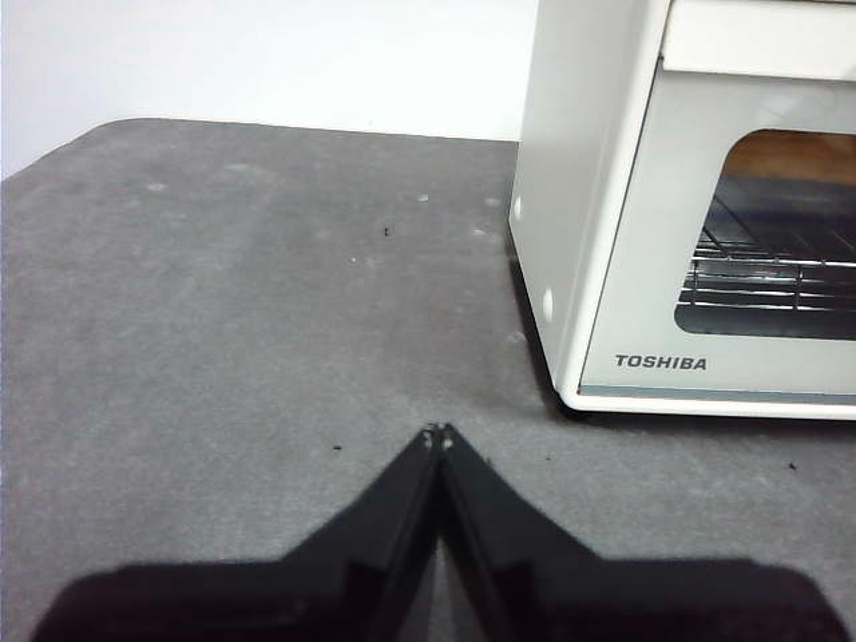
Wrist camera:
To point the jaws dead-on at the oven at (696, 216), how much should they move horizontally and vertically in the gripper frame? A rough figure will do. The move is 10 centimeters right and 3 centimeters up.
what depth is the oven at (696, 216) at
A rough figure will do. It's 23 centimeters away.
